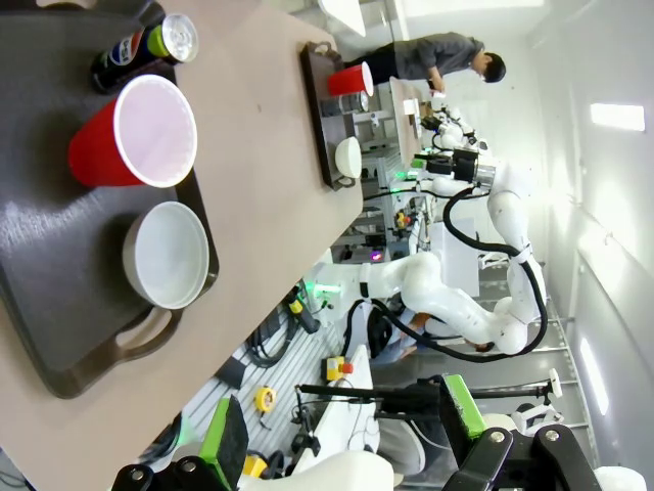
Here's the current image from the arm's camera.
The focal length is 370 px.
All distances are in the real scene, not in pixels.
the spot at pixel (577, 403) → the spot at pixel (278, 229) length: 429 cm
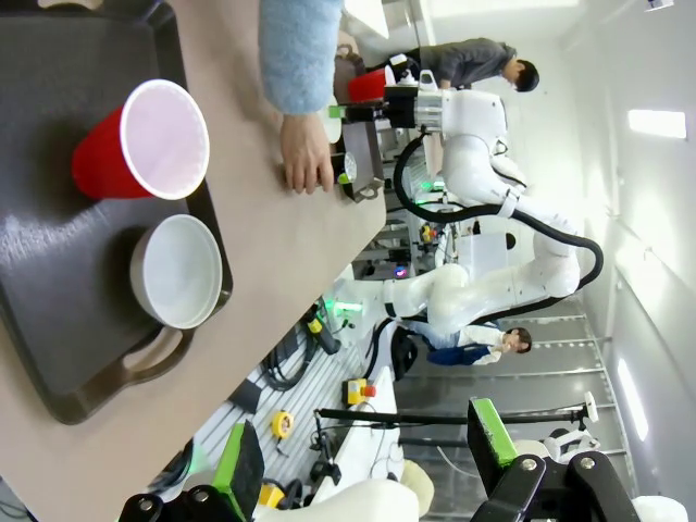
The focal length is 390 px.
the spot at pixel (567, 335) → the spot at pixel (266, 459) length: 463 cm
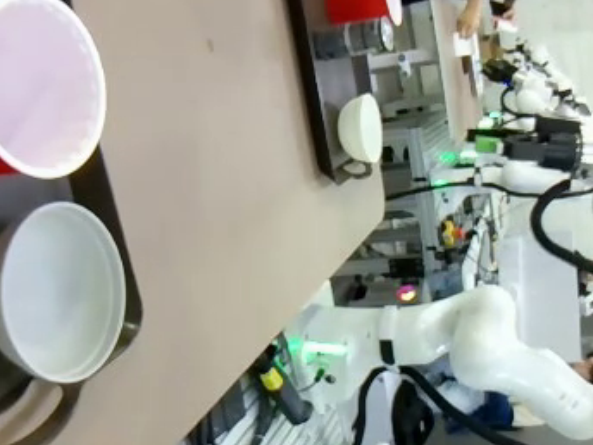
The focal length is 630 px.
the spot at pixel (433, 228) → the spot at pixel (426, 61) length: 73 cm
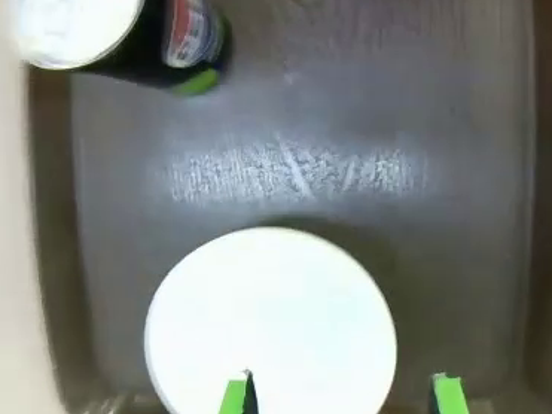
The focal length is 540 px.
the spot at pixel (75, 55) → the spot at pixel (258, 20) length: 13 cm
